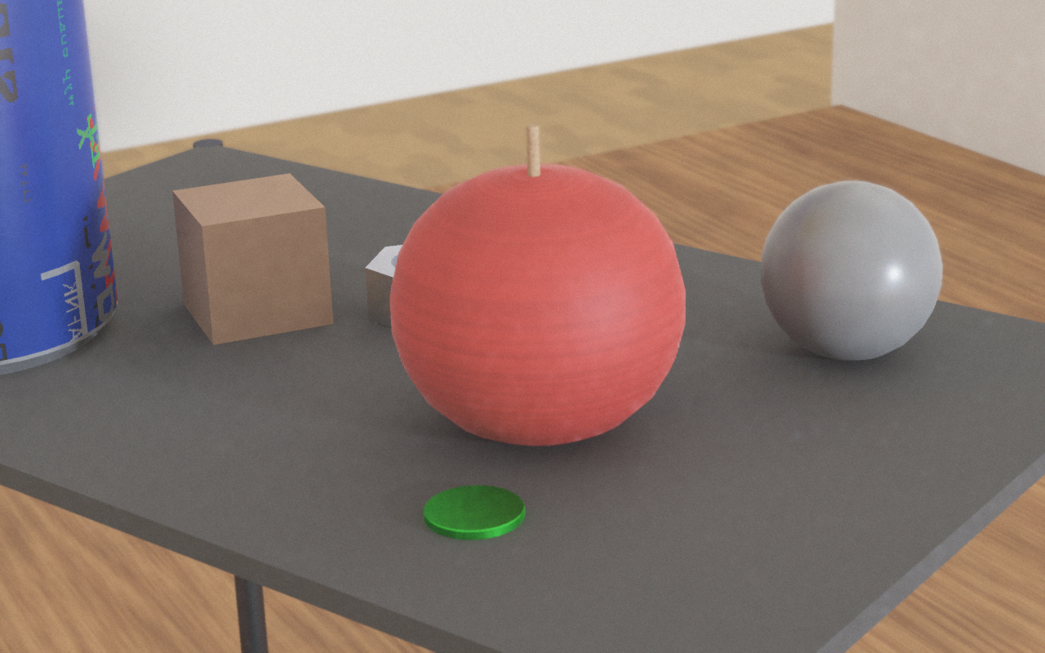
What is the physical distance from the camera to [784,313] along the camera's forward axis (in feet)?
1.429

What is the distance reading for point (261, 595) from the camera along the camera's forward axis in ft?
2.229

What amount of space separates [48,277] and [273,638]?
0.407 meters

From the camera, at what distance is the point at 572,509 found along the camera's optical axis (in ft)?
1.260

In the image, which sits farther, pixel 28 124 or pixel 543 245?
pixel 28 124

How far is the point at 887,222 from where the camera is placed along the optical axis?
427mm

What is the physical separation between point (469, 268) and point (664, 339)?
42 mm

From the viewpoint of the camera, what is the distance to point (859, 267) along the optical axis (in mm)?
423

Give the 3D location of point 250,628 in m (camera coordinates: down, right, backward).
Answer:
(0.103, -0.093, -0.681)

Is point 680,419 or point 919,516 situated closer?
point 919,516

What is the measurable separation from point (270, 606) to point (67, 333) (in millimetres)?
417

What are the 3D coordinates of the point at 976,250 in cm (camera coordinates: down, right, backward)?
(-4.7, 28.2, -124.0)

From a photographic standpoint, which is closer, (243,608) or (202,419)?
(202,419)

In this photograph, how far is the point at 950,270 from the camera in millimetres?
1209

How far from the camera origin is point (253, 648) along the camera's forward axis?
0.684 metres

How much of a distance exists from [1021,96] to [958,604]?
62.4cm

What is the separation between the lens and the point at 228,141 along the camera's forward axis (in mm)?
4638
